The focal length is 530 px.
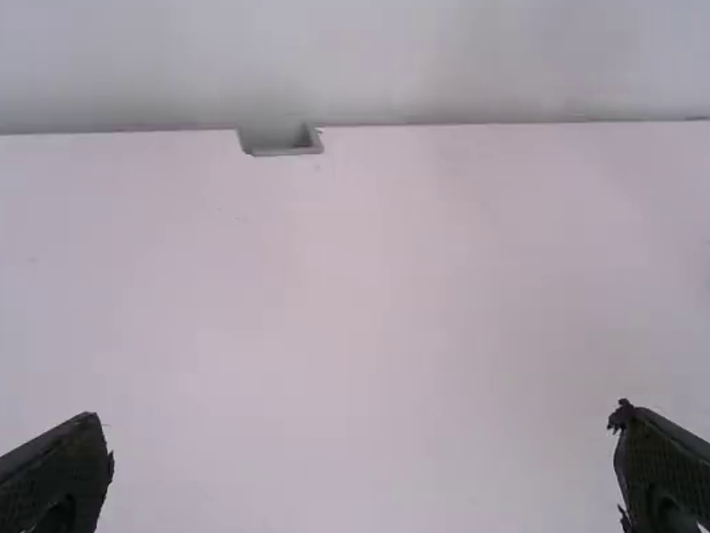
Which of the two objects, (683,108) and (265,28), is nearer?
(265,28)

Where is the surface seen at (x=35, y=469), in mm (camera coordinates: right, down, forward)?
(-45, 29, 75)

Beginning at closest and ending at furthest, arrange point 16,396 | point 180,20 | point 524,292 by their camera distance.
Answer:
point 16,396, point 180,20, point 524,292

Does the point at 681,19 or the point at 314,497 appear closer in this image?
the point at 314,497

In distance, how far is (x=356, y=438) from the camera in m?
0.299

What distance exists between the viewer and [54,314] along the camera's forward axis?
0.960 ft

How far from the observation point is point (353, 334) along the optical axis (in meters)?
0.337

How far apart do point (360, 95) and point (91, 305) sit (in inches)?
11.22

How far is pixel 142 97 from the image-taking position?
394 mm

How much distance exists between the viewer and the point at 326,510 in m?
0.272

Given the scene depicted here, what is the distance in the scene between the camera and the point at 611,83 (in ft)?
1.869

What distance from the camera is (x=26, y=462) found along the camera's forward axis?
0.074 metres

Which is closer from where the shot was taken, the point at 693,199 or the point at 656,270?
the point at 656,270

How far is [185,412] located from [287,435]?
2.20 inches

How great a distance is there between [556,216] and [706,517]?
422 mm

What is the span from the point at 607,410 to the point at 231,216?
29.1 cm

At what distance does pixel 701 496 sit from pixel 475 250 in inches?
13.60

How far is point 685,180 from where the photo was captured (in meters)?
0.562

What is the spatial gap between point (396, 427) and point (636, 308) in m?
0.242

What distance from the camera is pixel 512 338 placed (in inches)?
14.56

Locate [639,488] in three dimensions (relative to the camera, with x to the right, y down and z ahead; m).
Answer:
(0.048, 0.037, 0.088)

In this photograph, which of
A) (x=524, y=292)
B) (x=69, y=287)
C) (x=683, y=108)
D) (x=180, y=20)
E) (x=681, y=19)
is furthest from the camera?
(x=683, y=108)

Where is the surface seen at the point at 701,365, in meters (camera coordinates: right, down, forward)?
(0.271, 0.078, 0.406)
